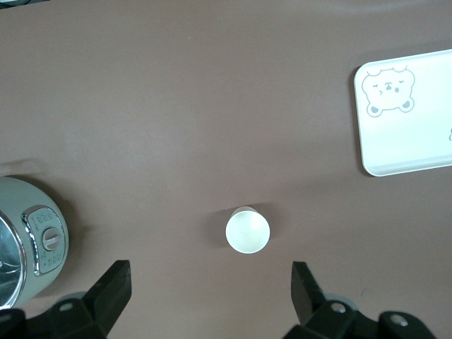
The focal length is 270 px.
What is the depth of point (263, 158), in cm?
54.7
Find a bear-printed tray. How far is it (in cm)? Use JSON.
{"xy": [402, 151], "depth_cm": 54.1}
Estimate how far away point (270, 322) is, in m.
0.58
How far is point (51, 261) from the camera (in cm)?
48.9
